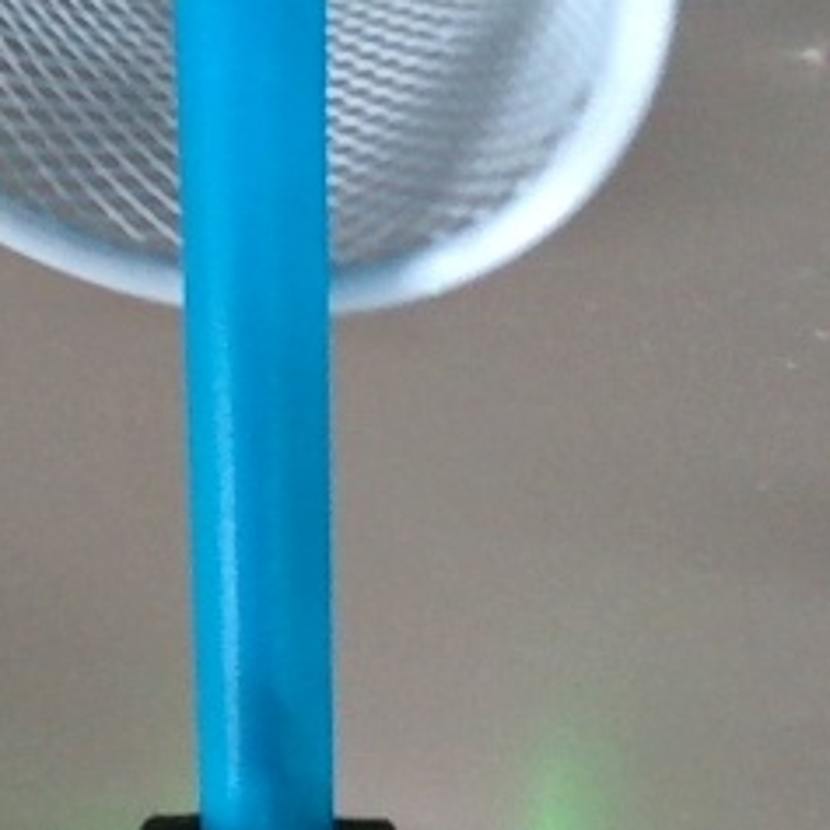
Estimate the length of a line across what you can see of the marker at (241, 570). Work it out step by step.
Actual span: about 1.4 cm
Edge pixels: (189, 571), (330, 569)
Span in pixels = sqrt((330 - 189)^2 + (571 - 569)^2) = 141 px
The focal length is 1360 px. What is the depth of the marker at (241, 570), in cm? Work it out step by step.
Depth = focal length * actual span / span in pixels = 1360 * 1.4 / 141 = 13.5 cm
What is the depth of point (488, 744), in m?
0.47
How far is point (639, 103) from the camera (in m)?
0.13
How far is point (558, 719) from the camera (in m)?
0.44
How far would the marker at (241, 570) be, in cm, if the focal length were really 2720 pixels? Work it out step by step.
Depth = focal length * actual span / span in pixels = 2720 * 1.4 / 141 = 27.0 cm
